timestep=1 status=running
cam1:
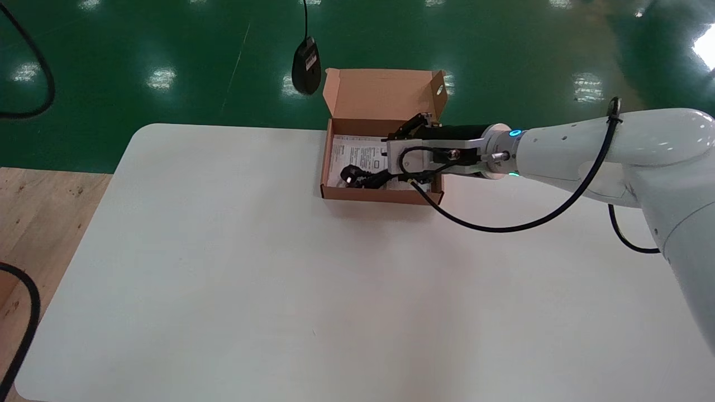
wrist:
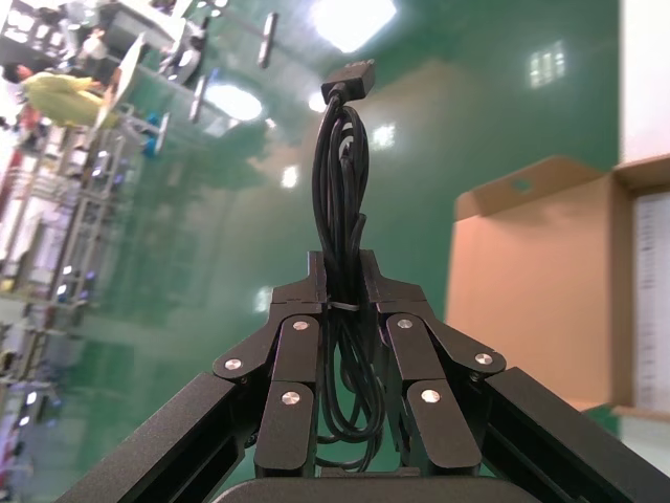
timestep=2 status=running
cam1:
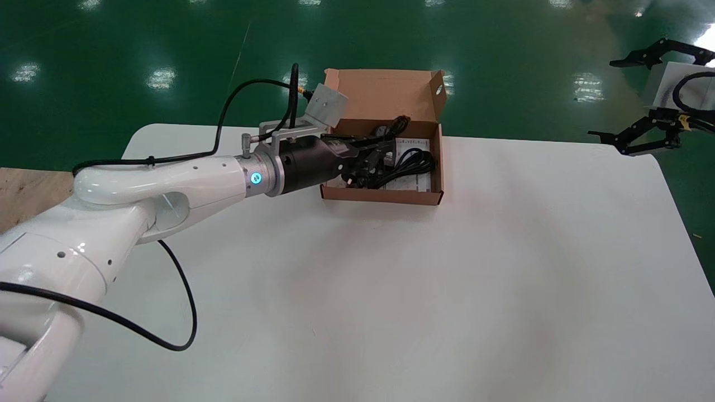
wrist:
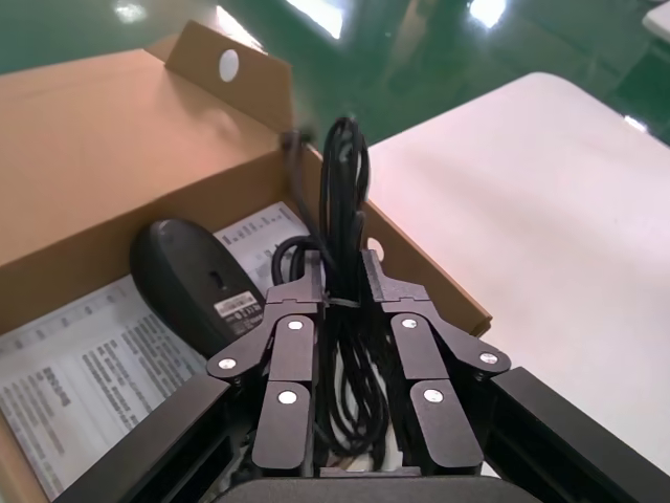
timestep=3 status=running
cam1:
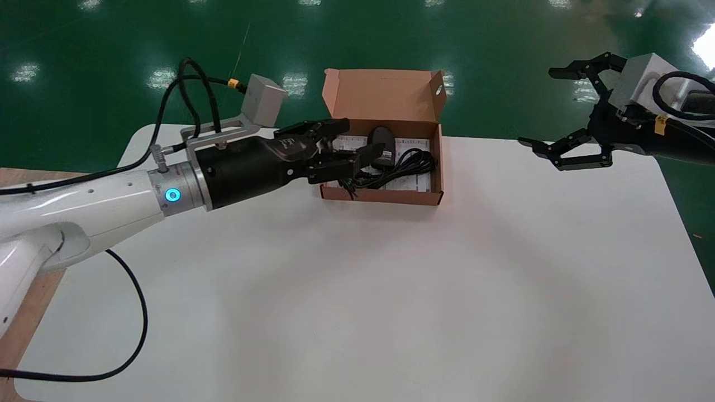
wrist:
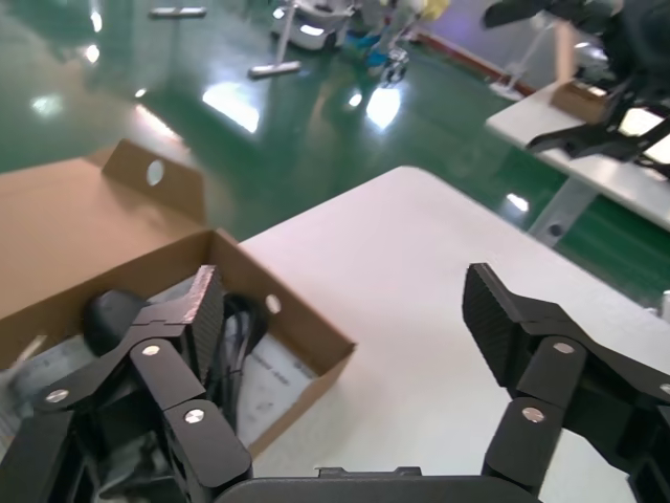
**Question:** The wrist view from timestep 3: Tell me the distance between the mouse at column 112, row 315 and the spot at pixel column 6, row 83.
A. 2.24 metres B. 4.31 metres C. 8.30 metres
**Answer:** A

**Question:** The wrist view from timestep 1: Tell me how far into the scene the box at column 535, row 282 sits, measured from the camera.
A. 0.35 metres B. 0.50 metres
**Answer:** B

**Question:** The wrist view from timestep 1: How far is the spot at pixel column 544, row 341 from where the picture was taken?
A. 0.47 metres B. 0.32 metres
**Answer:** A

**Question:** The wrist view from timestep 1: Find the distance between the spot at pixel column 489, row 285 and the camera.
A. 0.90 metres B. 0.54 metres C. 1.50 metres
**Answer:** B

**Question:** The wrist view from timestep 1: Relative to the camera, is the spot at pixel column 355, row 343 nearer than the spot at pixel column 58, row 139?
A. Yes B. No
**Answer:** A

